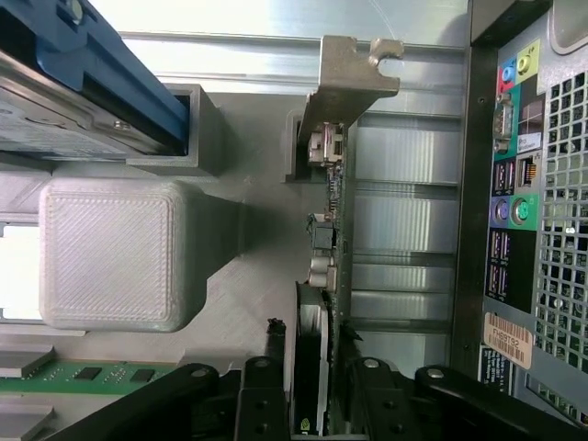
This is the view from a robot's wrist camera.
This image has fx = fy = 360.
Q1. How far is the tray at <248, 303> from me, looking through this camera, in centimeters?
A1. ~20.8 cm.

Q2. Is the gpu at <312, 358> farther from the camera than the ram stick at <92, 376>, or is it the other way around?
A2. The ram stick.

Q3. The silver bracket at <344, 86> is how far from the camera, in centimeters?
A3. ~8.4 cm.

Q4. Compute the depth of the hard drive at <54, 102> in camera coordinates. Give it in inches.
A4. ~3.7 in.

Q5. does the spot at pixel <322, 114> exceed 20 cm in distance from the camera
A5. No.

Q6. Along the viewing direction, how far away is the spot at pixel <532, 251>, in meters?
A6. ~0.160 m.

